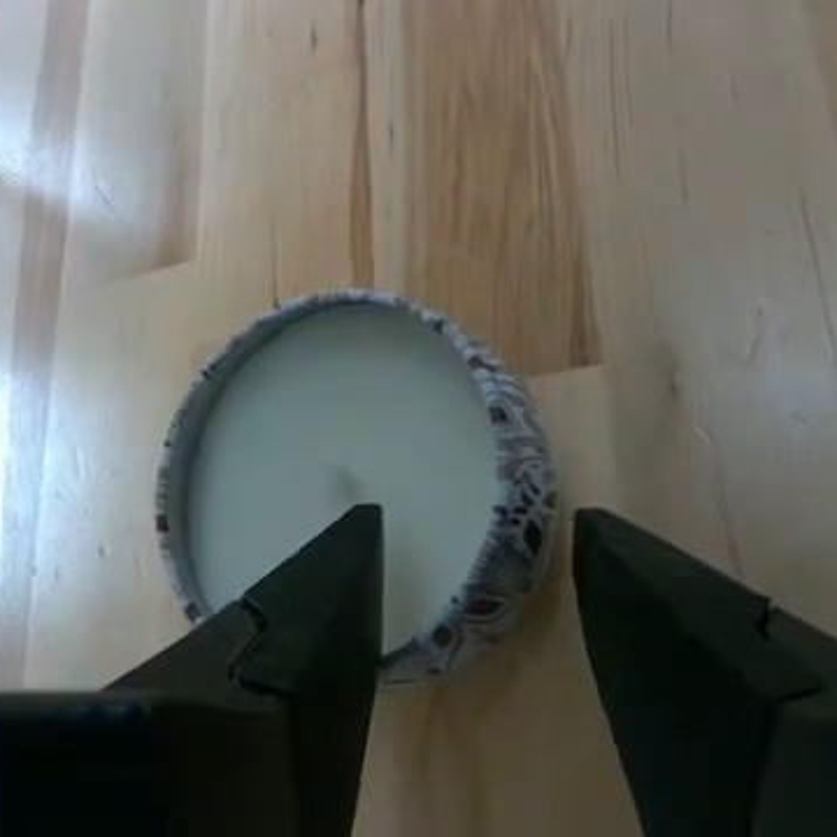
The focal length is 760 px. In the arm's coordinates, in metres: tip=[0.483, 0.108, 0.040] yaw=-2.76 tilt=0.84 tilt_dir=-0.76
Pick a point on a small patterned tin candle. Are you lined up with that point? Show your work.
Small patterned tin candle: at (363, 475)
Spot straight below the gripper: (487, 558)
Offset right in the picture: about -0.015 m
Offset up in the picture: about 0.013 m
Picture right, in the arm's axes = (cos(yaw), sin(yaw)) = (cos(-2.76), sin(-2.76)) = (-0.928, -0.372)
Picture up, in the arm's axes = (-sin(yaw), cos(yaw)) = (0.372, -0.928)
Move = offset right * picture right + offset up * picture up = -0.015 * (-0.928, -0.372) + 0.013 * (0.372, -0.928) = (0.019, -0.006) m
New position = tip + move = (0.483, 0.108) + (0.019, -0.006) = (0.502, 0.102) m
Length of the move = sqrt(0.019^2 + (-0.006)^2) = 0.01992 m
Lined up (within 0.02 m)? 0.01992 < 0.02, so yes
